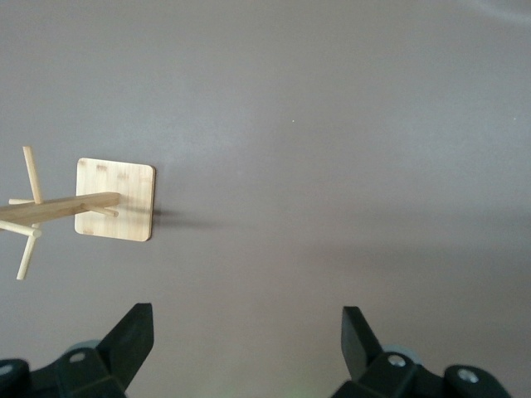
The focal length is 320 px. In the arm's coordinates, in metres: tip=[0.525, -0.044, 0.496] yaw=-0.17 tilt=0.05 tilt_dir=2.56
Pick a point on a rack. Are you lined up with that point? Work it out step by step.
Rack: pixel (62, 208)
Where the gripper would land: (274, 215)
Offset right in the picture ≈ -0.312 m
Offset up in the picture ≈ 0.038 m
Picture right, in the arm's axes = (cos(yaw), sin(yaw)) = (cos(-0.17), sin(-0.17)) = (0.986, -0.169)
Picture up, in the arm's axes = (-sin(yaw), cos(yaw)) = (0.169, 0.986)
Move = offset right · picture right + offset up · picture up = -0.312 · (0.986, -0.169) + 0.038 · (0.169, 0.986) = (-0.301, 0.090) m
Goal = tip + move = (0.525, -0.044) + (-0.301, 0.090) = (0.224, 0.046) m
Distance to move = √((-0.301)² + 0.090²) = 0.314 m
Lined up (within 0.02 m)? 0.314 ≥ 0.02, so no
